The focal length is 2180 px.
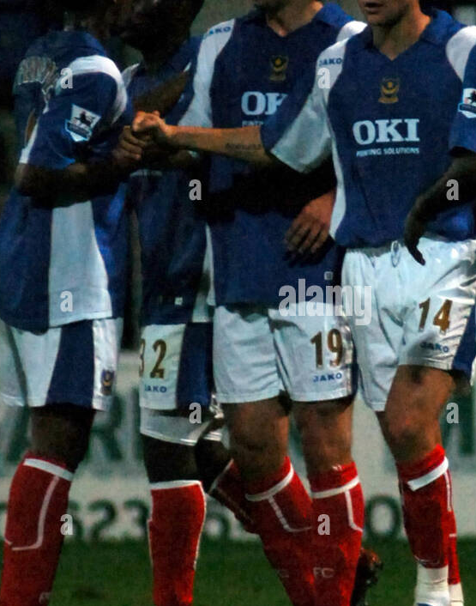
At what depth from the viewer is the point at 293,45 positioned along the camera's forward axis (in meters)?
5.68

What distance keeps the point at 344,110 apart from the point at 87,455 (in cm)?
374

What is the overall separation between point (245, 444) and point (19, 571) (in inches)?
26.8

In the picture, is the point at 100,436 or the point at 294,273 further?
the point at 100,436

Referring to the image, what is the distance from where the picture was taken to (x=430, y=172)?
5.40m

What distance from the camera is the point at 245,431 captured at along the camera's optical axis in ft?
18.6

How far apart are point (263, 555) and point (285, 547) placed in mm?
2871

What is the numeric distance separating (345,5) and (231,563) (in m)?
2.67

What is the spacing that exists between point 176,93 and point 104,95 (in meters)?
0.40

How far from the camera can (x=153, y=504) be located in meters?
5.83

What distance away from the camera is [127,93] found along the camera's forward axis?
19.0 feet

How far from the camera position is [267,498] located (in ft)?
18.7

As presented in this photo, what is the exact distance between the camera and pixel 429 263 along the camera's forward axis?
5.39 meters

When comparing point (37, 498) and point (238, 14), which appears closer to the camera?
point (37, 498)

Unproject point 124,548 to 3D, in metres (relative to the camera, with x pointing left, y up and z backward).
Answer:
(0.45, -0.98, -8.74)

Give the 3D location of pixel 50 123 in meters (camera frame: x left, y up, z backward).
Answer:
(0.46, 0.44, -5.43)

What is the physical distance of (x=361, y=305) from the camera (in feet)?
18.0

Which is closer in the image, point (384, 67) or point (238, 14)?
point (384, 67)

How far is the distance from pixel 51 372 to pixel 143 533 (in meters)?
3.52

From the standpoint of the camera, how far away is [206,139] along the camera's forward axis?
549 centimetres

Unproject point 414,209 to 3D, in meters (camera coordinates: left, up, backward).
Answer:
(-0.42, 0.22, -5.16)
